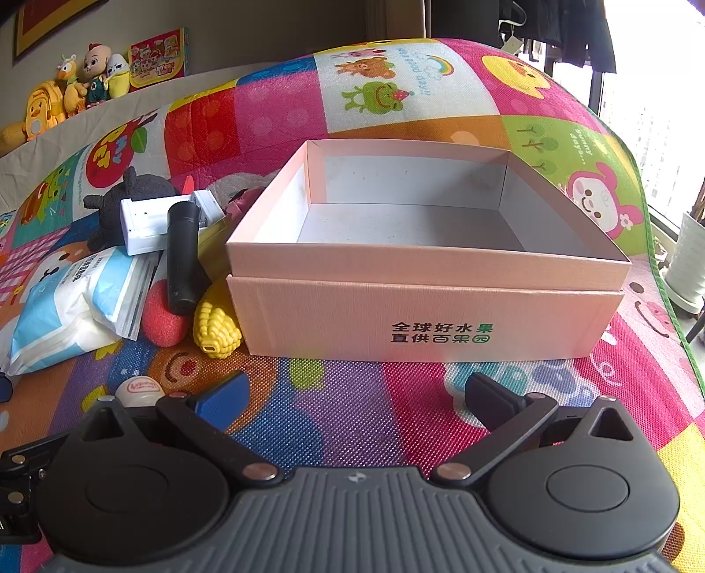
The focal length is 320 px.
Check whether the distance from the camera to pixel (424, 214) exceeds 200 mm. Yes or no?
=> Yes.
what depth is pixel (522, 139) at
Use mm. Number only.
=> 312
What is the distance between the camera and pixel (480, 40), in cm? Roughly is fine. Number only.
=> 67
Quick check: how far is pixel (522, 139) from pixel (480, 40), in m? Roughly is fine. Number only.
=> 0.67
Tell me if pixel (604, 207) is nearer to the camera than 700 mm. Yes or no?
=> Yes.
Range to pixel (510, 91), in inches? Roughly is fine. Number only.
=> 13
